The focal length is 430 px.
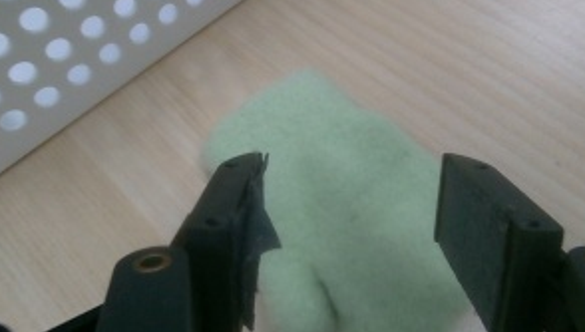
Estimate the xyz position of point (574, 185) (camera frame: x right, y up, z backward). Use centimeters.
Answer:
(11.0, -0.8, -16.3)

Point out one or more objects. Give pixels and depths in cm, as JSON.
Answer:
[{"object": "pale green fuzzy mitten", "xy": [349, 217], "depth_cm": 16.0}, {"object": "white perforated basket", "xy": [40, 38], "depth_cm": 15.3}]

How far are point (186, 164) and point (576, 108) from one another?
16.7 cm

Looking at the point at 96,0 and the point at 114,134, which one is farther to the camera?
the point at 114,134

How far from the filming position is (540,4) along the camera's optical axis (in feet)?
0.671

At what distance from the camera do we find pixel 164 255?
2.72 inches

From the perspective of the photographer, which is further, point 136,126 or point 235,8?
point 235,8

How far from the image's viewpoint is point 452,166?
3.70 inches

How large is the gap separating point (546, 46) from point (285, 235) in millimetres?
148

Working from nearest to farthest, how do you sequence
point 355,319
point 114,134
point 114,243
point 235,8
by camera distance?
point 355,319 < point 114,243 < point 114,134 < point 235,8

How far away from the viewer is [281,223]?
164 mm

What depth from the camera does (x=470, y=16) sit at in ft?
0.669

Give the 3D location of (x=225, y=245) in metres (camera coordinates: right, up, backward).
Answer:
(-0.011, -0.013, -0.071)

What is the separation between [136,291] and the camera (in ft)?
0.203

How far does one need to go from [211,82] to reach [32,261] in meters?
0.101

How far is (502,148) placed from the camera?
0.567 ft

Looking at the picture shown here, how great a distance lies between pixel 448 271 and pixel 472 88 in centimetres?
8.5

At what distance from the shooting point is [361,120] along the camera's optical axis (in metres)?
0.178
